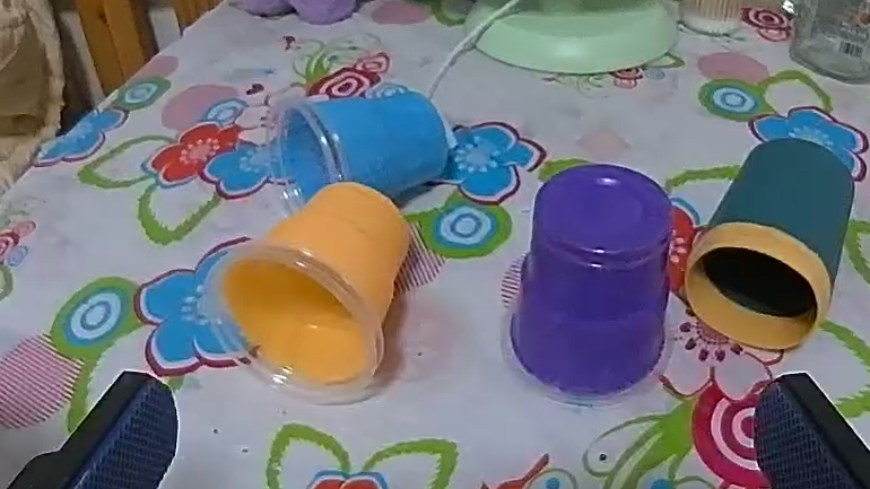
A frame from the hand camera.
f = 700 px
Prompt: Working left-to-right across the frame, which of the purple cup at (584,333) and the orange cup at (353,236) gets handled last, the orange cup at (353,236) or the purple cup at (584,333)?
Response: the purple cup

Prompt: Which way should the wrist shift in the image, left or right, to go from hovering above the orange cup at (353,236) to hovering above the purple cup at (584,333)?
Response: right

